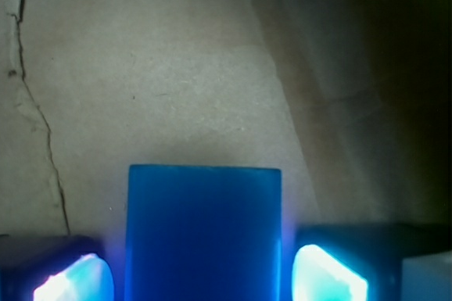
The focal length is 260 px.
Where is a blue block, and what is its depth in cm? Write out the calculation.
Position in the image: (202, 233)
Edge pixels: (126, 254), (280, 258)
Apparent size = √((280 − 126)² + (258 − 254)²) = 154 px
True size ≈ 3.0 cm
Depth = focal length × true size ÷ apparent size = 260 × 3.0 ÷ 154 = 5.1 cm
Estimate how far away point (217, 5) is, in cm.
6.4
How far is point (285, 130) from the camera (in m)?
0.064
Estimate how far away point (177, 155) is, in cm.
6.5
